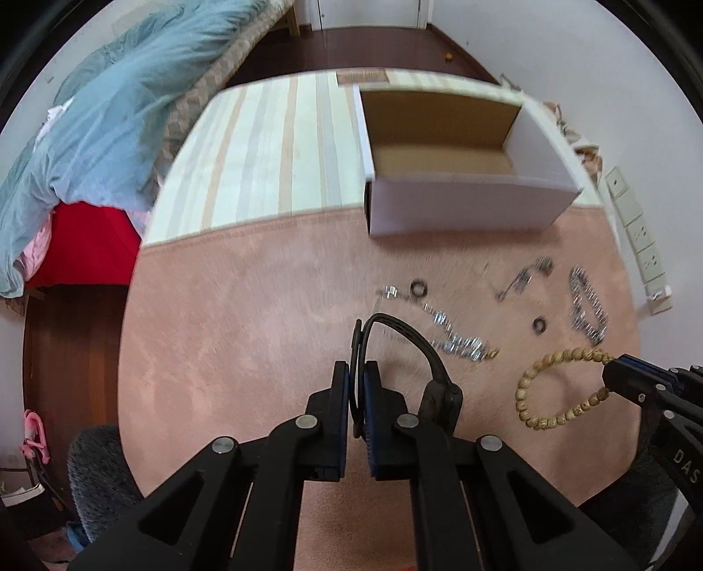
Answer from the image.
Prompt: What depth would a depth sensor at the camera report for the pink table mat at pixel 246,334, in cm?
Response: 19.7 cm.

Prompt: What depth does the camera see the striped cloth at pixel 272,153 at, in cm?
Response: 25.3 cm.

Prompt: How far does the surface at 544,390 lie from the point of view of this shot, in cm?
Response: 17.2 cm.

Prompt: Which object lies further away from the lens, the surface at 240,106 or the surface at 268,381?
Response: The surface at 240,106.

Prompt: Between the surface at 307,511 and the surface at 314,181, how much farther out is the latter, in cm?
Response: 8.4 cm.

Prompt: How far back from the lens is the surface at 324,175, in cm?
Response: 23.9 cm.

